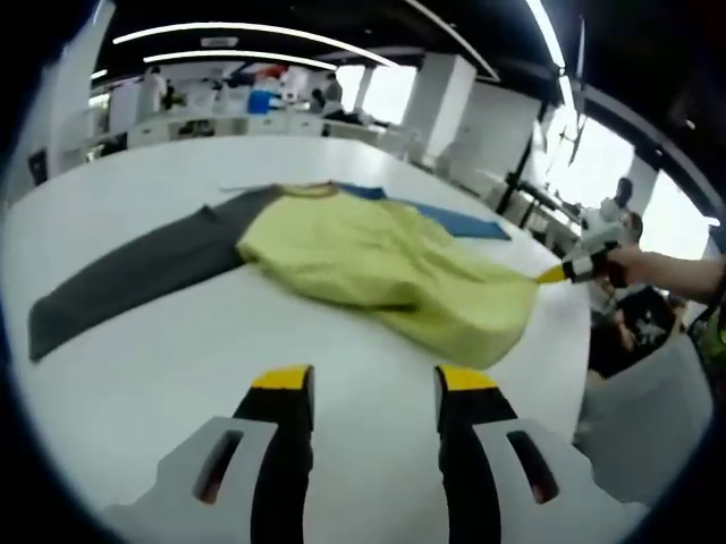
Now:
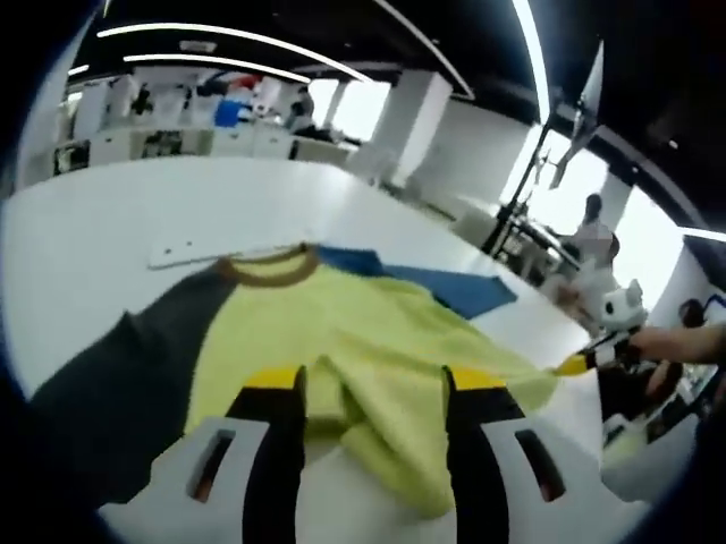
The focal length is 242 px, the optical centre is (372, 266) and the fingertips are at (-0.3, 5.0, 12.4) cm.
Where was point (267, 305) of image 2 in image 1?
[303, 207]
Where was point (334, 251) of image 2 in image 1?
[351, 187]
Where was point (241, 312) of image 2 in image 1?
[286, 209]
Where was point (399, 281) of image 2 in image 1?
[398, 203]
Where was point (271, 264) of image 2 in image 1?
[306, 190]
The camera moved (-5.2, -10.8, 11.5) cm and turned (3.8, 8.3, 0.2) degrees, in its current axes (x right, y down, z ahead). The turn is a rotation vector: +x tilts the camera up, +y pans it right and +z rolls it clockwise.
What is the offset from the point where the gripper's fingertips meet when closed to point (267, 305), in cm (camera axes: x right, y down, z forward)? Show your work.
In image 1: (303, 207)
Lens distortion: too large to triangulate
Depth ~ 22.3 cm
Right of the camera ~ -10.5 cm
Down from the camera ~ 3.9 cm
Offset = (right, down, depth) - fingertips = (-10.5, 3.9, 22.3) - (-0.3, 5.0, 12.4) = (-10.2, -1.1, 9.9) cm
Between the fingers? no
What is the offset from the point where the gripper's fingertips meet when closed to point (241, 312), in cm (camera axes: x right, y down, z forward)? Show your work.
In image 1: (286, 209)
Lens distortion: too large to triangulate
Depth ~ 20.2 cm
Right of the camera ~ -12.5 cm
Down from the camera ~ 4.4 cm
Offset = (right, down, depth) - fingertips = (-12.5, 4.4, 20.2) - (-0.3, 5.0, 12.4) = (-12.2, -0.6, 7.8) cm
Between the fingers? no
